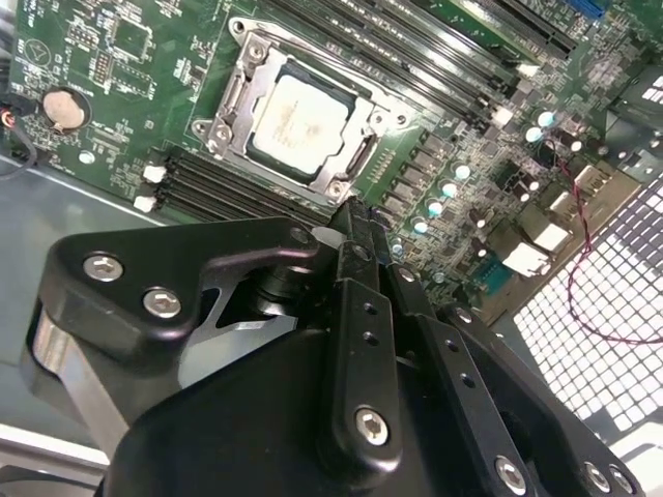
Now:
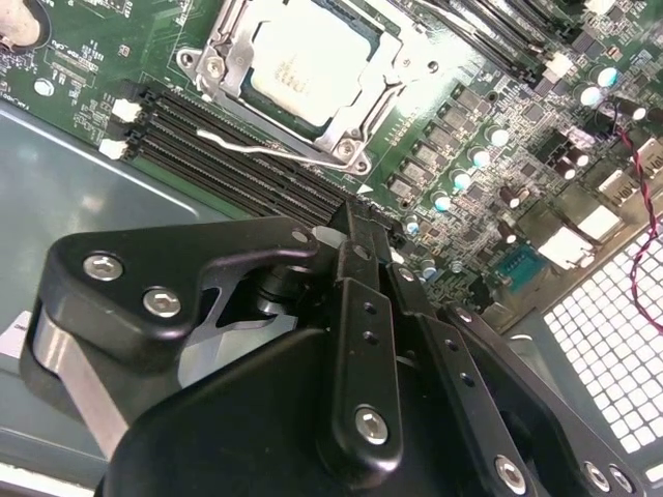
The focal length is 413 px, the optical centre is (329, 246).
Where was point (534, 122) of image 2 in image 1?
[491, 156]
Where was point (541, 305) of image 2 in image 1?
[511, 308]
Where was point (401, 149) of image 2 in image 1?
[382, 185]
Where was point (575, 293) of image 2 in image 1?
[537, 297]
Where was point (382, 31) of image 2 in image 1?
[357, 96]
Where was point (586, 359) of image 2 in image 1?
[545, 353]
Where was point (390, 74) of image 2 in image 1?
[366, 128]
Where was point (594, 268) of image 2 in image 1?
[550, 275]
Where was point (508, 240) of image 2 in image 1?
[479, 254]
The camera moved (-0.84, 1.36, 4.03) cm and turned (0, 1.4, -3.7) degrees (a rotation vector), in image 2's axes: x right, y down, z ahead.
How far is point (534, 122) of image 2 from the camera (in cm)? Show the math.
Same point in image 1: (491, 156)
Lens distortion: small
Without the rotation = (491, 156) rotated by (0, -1.4, 3.7) degrees = (485, 167)
Parallax in x = 485 - 534 = -49 px
Pixels from centre = 485 - 329 = 156 px
Depth = (focal length · move right - pixels from centre · move ahead) / parallax = (413 · (-0.84) - 156 · 4.03) / (-49) = (-346.92 - 628.68) / (-49) = -975.6 / (-49) = 19.9 cm
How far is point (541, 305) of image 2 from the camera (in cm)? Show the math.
Same point in image 1: (511, 308)
Lens distortion: small
Without the rotation = (511, 308) rotated by (0, -1.4, 3.7) degrees = (495, 319)
Parallax in x = 495 - 541 = -46 px
Pixels from centre = 495 - 329 = 166 px
Depth = (focal length · move right - pixels from centre · move ahead) / parallax = (413 · (-0.84) - 166 · 4.03) / (-46) = (-346.92 - 668.98) / (-46) = -1015.9 / (-46) = 22.1 cm
